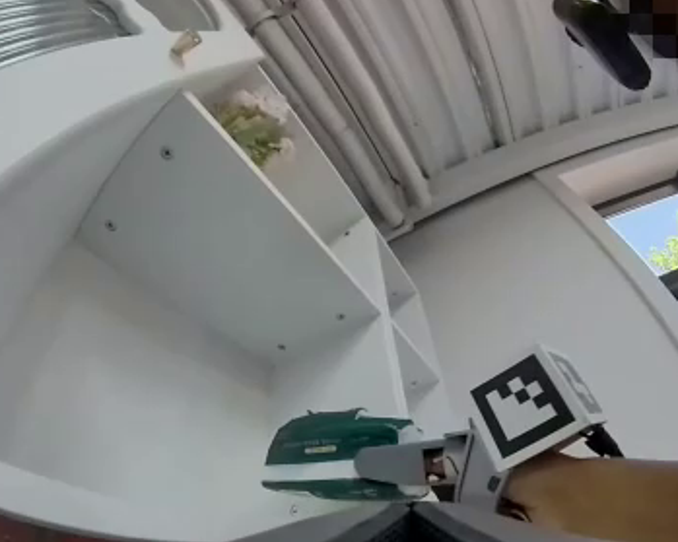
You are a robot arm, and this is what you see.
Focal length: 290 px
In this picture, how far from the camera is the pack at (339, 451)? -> ~246 mm
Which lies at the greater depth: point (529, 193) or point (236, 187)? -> point (529, 193)
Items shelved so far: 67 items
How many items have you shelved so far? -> I have shelved 67 items so far.
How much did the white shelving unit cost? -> I can't tell from the photo.
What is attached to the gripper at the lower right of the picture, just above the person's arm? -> It is a white cube with black and white square marker patterns on it.
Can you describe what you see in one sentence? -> A gripper is holding a green and white package in front of a white shelving unit, with a ribbed ceiling and pipes above and a window on the right.
